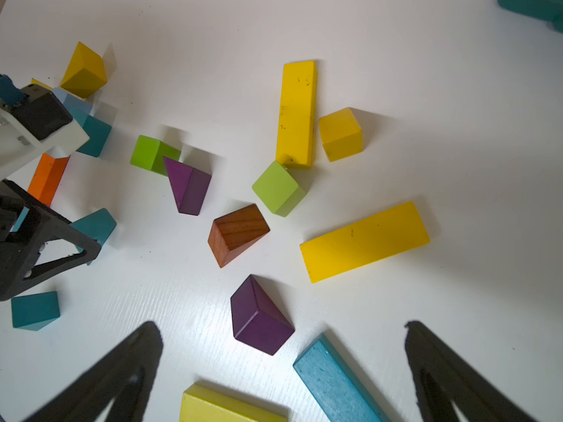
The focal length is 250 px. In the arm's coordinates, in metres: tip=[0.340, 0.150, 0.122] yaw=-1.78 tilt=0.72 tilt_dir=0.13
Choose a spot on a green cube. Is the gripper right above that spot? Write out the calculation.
Green cube: pixel (277, 187)
Going straight down, the gripper lands at: (319, 293)
Offset right in the picture ≈ -0.028 m
Offset up in the picture ≈ 0.078 m
Picture right, in the arm's axes = (cos(yaw), sin(yaw)) = (cos(-1.78), sin(-1.78)) = (-0.208, -0.978)
Picture up, in the arm's axes = (-sin(yaw), cos(yaw)) = (0.978, -0.208)
Move = offset right × picture right + offset up × picture up = -0.028 × (-0.208, -0.978) + 0.078 × (0.978, -0.208) = (0.082, 0.011) m
New position = tip + move = (0.340, 0.150) + (0.082, 0.011) = (0.422, 0.161) m
Distance to move = √(0.082² + 0.011²) = 0.083 m
Lined up (within 0.02 m)? 0.083 ≥ 0.02, so no
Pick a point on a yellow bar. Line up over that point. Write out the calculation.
Yellow bar: pixel (208, 405)
Going straight down, the gripper lands at: (319, 293)
Offset right in the picture ≈ -0.093 m
Offset up in the picture ≈ -0.084 m
Picture right, in the arm's axes = (cos(yaw), sin(yaw)) = (cos(-1.78), sin(-1.78)) = (-0.208, -0.978)
Picture up, in the arm's axes = (-sin(yaw), cos(yaw)) = (0.978, -0.208)
Move = offset right × picture right + offset up × picture up = -0.093 × (-0.208, -0.978) + (-0.084) × (0.978, -0.208) = (-0.063, 0.108) m
New position = tip + move = (0.340, 0.150) + (-0.063, 0.108) = (0.277, 0.258) m
Distance to move = √((-0.063)² + 0.108²) = 0.125 m
Lined up to begin with (within 0.02 m)? 0.125 ≥ 0.02, so no
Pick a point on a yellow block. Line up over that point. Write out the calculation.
Yellow block: pixel (392, 232)
Going straight down, the gripper lands at: (319, 293)
Offset right in the picture ≈ 0.055 m
Offset up in the picture ≈ 0.044 m
Picture right, in the arm's axes = (cos(yaw), sin(yaw)) = (cos(-1.78), sin(-1.78)) = (-0.208, -0.978)
Picture up, in the arm's axes = (-sin(yaw), cos(yaw)) = (0.978, -0.208)
Move = offset right × picture right + offset up × picture up = 0.055 × (-0.208, -0.978) + 0.044 × (0.978, -0.208) = (0.032, -0.063) m
New position = tip + move = (0.340, 0.150) + (0.032, -0.063) = (0.372, 0.087) m
Distance to move = √(0.032² + (-0.063)²) = 0.071 m
Lined up to begin with (within 0.02 m)? 0.071 ≥ 0.02, so no
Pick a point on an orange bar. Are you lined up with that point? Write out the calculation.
Orange bar: pixel (50, 167)
Going straight down, the gripper lands at: (319, 293)
Offset right in the picture ≈ -0.333 m
Offset up in the picture ≈ 0.126 m
Picture right, in the arm's axes = (cos(yaw), sin(yaw)) = (cos(-1.78), sin(-1.78)) = (-0.208, -0.978)
Picture up, in the arm's axes = (-sin(yaw), cos(yaw)) = (0.978, -0.208)
Move = offset right × picture right + offset up × picture up = -0.333 × (-0.208, -0.978) + 0.126 × (0.978, -0.208) = (0.192, 0.299) m
New position = tip + move = (0.340, 0.150) + (0.192, 0.299) = (0.532, 0.449) m
Distance to move = √(0.192² + 0.299²) = 0.355 m
Lined up (within 0.02 m)? 0.355 ≥ 0.02, so no
